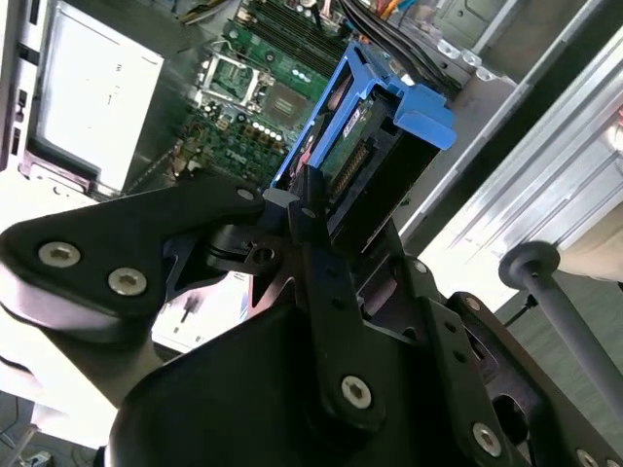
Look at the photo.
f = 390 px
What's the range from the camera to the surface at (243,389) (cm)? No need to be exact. 6 centimeters
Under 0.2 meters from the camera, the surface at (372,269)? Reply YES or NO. YES
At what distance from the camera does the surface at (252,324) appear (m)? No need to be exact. 0.08 meters
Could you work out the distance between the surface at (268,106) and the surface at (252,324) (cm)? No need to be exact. 39 centimeters
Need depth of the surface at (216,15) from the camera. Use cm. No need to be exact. 40 centimeters
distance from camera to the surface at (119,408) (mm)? 60 millimeters
